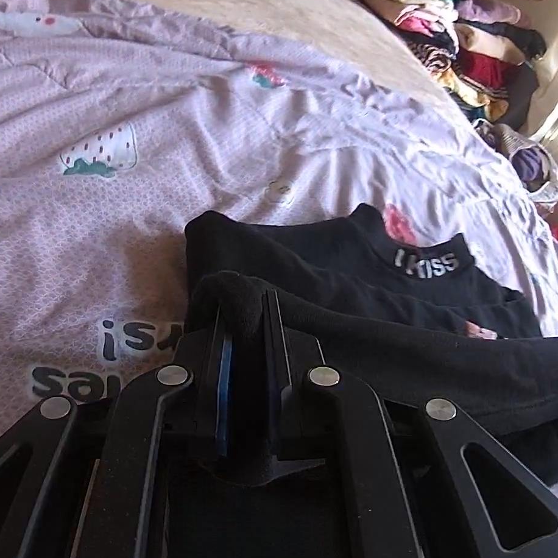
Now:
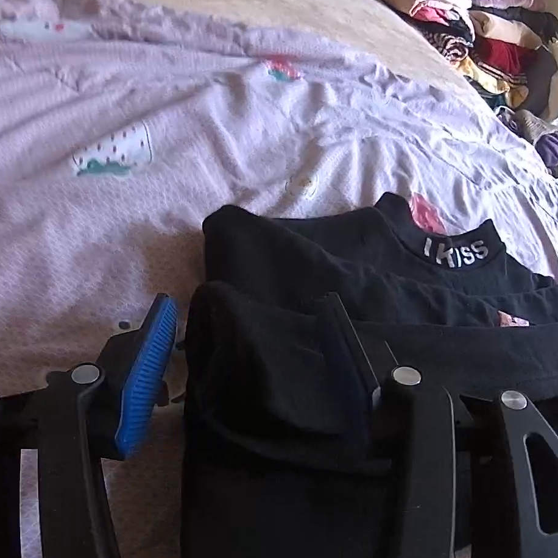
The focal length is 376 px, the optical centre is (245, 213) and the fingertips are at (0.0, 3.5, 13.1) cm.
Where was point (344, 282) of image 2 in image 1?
[316, 289]
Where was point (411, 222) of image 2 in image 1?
[384, 233]
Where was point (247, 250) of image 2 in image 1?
[226, 254]
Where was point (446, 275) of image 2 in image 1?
[416, 285]
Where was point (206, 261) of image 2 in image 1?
[188, 263]
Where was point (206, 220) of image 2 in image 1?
[188, 224]
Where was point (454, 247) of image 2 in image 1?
[424, 258]
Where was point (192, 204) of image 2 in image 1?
[175, 207]
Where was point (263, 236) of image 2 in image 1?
[241, 242]
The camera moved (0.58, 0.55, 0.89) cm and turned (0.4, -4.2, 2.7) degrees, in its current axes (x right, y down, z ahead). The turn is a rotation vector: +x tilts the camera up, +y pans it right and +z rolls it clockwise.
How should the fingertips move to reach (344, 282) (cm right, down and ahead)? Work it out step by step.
In image 1: (316, 289)
Lens distortion: small
Without the rotation = (316, 289) rotated by (-0.4, 4.2, -2.7) degrees = (349, 289)
Shift in y = 289 - 282 = 7 px, too small to triangulate
Depth by eye: about 19.6 cm
Right of the camera: about 5.4 cm
Down from the camera: about 3.7 cm
Offset = (right, down, depth) - fingertips = (5.4, 3.7, 19.6) - (0.0, 3.5, 13.1) = (5.4, 0.2, 6.5) cm
If I closed now, would that point be between the fingertips? no
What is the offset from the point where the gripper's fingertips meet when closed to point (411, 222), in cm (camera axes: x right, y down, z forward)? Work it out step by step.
In image 1: (384, 233)
Lens distortion: too large to triangulate
Depth by eye: about 28.8 cm
Right of the camera: about 13.7 cm
Down from the camera: about 0.7 cm
Offset = (right, down, depth) - fingertips = (13.7, 0.7, 28.8) - (0.0, 3.5, 13.1) = (13.7, -2.8, 15.7) cm
If I closed now, would that point be between the fingertips? no
